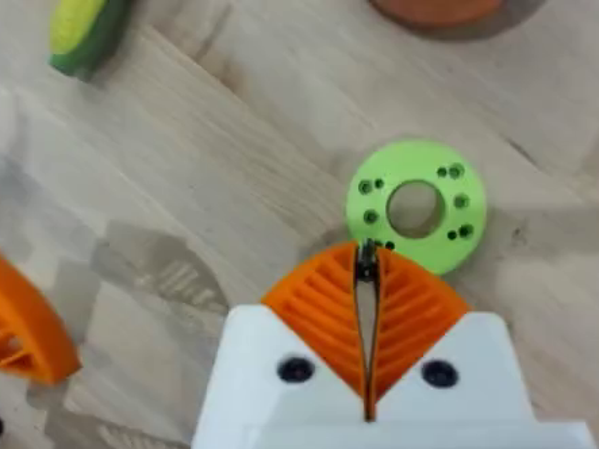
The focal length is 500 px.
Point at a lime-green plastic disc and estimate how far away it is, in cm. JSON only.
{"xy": [415, 161], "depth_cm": 31.2}
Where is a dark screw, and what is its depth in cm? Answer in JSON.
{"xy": [438, 371], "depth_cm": 14.2}
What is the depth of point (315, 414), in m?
0.125
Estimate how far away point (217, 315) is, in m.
0.346
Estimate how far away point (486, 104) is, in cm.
32.6
